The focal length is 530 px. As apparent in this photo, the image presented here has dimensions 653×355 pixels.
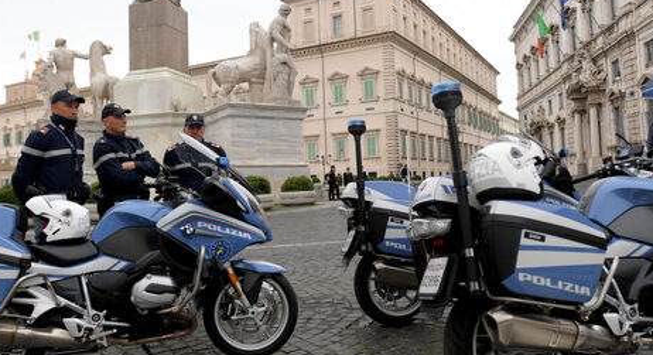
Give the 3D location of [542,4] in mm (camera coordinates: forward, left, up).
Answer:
(47921, -19616, 15683)

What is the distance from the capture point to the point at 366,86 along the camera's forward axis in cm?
4801

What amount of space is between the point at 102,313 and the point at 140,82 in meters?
16.4

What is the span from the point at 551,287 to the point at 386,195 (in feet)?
6.69

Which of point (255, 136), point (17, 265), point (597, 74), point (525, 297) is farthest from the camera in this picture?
point (597, 74)

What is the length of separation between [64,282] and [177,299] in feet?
2.14

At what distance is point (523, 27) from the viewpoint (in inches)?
2217

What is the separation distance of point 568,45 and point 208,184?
141 ft

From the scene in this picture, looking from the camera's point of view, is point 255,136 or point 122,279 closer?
point 122,279

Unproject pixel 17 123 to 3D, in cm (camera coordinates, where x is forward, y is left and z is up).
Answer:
(8022, 4607, 802)

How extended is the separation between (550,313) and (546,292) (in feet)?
0.52

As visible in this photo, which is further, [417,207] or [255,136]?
[255,136]

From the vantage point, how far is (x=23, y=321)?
298 centimetres

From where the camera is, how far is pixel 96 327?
3059 mm

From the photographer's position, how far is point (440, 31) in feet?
204

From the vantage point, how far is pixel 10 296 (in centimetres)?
294

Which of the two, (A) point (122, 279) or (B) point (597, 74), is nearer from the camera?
(A) point (122, 279)

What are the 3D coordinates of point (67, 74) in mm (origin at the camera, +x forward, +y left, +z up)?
(21789, 10519, 4189)

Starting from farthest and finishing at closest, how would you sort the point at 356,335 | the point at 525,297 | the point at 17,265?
1. the point at 356,335
2. the point at 17,265
3. the point at 525,297

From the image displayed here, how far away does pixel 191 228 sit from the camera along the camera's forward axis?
11.0 ft

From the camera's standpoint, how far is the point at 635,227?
9.41 ft

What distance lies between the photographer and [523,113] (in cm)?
5892

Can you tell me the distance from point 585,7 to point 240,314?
128 ft
